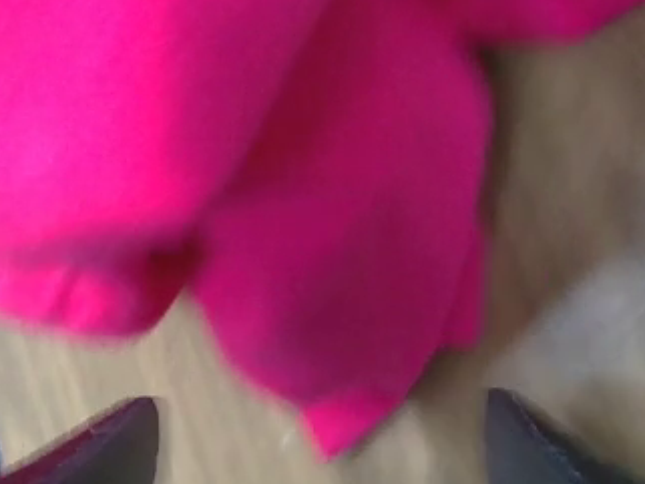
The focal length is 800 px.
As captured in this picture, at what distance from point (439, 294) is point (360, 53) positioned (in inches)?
2.02

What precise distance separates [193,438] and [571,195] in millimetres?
132

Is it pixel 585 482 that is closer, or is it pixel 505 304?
pixel 585 482

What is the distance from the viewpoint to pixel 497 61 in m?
0.172

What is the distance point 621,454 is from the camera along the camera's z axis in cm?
15.1

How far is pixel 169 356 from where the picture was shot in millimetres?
239

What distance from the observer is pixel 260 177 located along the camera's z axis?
12.8 cm

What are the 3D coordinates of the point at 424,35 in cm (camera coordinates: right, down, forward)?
(1.8, -3.5, 13.8)

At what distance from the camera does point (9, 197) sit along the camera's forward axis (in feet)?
0.292

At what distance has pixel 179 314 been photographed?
0.778 ft

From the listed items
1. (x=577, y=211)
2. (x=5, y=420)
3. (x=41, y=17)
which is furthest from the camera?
(x=5, y=420)

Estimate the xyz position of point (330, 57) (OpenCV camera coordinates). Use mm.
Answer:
(1, -28, 125)

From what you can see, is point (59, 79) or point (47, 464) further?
point (47, 464)

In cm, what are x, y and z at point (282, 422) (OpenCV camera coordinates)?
(-1.1, 4.8, 20.9)

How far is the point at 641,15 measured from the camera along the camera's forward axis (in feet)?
0.502

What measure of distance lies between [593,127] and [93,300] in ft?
0.333

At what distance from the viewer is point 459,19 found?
0.154 metres

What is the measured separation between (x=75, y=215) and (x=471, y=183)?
82 mm

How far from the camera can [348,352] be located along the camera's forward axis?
0.153m

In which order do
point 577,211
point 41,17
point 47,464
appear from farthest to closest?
point 577,211 → point 47,464 → point 41,17

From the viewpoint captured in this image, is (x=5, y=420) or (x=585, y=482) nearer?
(x=585, y=482)

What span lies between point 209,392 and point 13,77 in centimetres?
15.5

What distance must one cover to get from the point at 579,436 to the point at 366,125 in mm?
78
